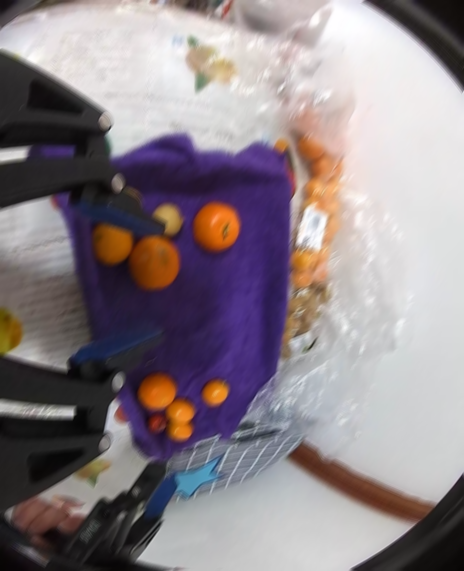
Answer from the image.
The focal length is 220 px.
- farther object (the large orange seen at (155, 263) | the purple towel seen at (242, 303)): The purple towel.
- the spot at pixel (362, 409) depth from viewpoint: 7.6 inches.
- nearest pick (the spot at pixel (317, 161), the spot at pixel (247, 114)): The spot at pixel (247, 114).
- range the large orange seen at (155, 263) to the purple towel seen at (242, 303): 5.4 inches.
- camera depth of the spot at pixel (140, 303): 7.5 inches.
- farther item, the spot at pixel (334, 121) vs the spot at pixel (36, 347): The spot at pixel (334, 121).
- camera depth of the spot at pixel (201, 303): 9.0 inches.
